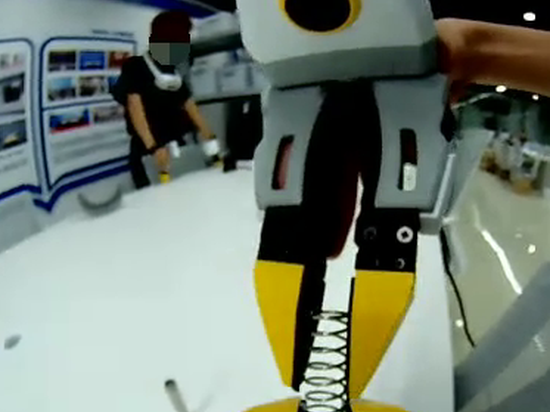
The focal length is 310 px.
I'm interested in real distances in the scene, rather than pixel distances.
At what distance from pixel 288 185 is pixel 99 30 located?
2.719 m

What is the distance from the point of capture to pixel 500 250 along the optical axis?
2305mm

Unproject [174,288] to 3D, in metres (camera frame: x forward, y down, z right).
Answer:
(0.479, 0.128, -0.166)

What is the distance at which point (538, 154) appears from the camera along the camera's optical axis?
4130 mm

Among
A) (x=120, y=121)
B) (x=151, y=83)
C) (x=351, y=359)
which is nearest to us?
(x=351, y=359)

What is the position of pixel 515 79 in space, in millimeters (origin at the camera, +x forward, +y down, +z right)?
(144, -89, 146)

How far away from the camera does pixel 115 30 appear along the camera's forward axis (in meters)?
2.073

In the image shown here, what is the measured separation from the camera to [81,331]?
36.9cm

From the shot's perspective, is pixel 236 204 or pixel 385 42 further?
pixel 236 204

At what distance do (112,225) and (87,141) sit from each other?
1658mm

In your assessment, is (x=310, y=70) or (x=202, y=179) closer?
(x=310, y=70)

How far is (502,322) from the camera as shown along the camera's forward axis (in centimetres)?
23.1

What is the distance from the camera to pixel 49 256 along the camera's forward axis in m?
0.655

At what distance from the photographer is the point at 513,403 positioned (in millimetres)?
167

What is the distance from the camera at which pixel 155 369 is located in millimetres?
303

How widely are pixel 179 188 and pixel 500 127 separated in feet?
19.374

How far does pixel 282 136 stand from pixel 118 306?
1.418 ft

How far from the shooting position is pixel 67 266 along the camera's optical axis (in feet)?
1.926

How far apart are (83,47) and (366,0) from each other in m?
2.602

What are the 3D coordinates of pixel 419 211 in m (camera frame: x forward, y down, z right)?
(0.099, 0.001, 0.049)

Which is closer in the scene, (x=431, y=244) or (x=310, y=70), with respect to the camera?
(x=310, y=70)

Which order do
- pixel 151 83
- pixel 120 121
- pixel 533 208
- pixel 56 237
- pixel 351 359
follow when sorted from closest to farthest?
pixel 351 359
pixel 56 237
pixel 151 83
pixel 120 121
pixel 533 208

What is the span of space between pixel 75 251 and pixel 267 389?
24.97 inches
